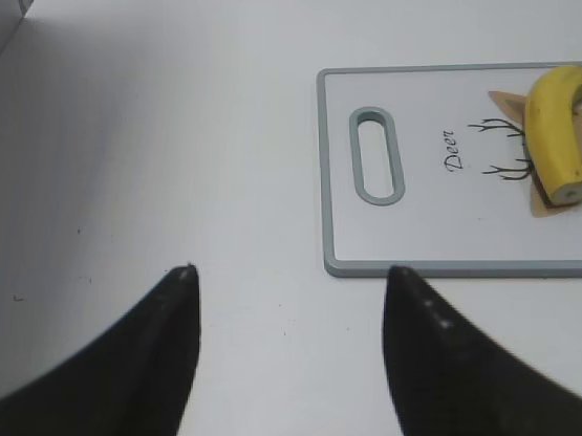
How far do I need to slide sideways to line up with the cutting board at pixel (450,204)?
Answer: 13.1 centimetres right
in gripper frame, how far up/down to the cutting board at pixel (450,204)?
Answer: 10.0 centimetres down
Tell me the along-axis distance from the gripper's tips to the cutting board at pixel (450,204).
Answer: 27.6 centimetres
